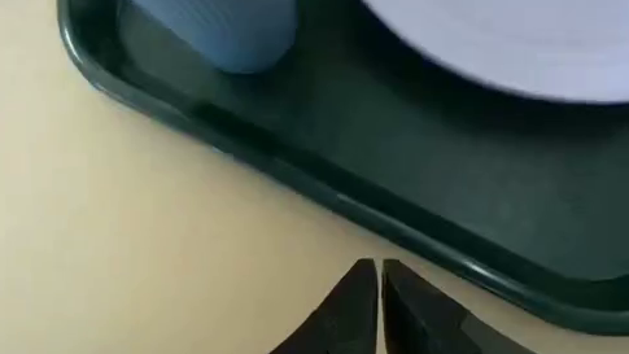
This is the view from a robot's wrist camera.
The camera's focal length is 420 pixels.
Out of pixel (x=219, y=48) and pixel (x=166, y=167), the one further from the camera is pixel (x=166, y=167).
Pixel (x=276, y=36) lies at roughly 21 centimeters from the camera.
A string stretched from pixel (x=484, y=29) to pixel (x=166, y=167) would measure 18 centimeters.
